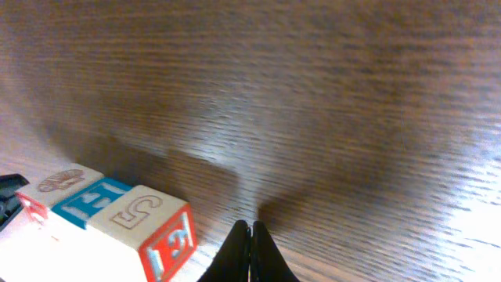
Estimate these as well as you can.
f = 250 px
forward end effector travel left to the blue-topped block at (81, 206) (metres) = 0.02
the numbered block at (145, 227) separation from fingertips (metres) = 0.04
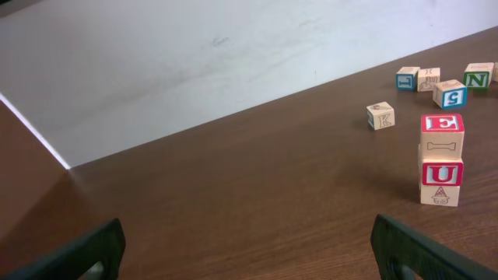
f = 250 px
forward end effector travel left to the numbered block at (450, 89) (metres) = 0.29
